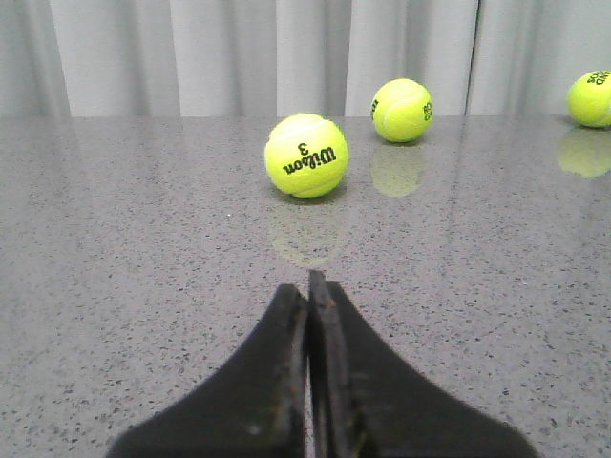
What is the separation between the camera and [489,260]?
11.55 inches

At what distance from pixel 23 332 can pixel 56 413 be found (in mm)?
68

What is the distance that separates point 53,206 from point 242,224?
170mm

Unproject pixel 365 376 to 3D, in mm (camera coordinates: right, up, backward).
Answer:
(9, -27, -75)

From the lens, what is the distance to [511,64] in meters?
0.617

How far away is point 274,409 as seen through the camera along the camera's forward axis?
6.5 centimetres

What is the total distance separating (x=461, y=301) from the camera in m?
0.256

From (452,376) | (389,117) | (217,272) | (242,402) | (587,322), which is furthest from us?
(389,117)

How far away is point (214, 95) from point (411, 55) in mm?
272

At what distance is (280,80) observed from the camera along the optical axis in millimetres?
625

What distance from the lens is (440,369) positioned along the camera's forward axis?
21.1 centimetres

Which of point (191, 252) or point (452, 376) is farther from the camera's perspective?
point (191, 252)

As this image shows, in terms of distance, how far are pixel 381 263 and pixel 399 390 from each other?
225 millimetres

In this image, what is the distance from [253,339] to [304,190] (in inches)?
11.02

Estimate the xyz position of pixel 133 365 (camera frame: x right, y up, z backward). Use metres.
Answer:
(-0.081, -0.074, -0.220)

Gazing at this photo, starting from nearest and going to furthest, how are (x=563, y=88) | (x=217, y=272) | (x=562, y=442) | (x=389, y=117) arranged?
(x=562, y=442), (x=217, y=272), (x=389, y=117), (x=563, y=88)

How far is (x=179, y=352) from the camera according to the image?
22.7 centimetres

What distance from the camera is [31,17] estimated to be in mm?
611

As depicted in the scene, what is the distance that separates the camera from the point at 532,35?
62.2 cm

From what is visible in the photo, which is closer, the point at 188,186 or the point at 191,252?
the point at 191,252

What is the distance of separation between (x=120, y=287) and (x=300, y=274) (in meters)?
0.107

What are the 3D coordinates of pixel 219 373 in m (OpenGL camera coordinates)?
(-0.014, -0.027, -0.078)

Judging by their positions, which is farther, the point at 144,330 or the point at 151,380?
the point at 144,330
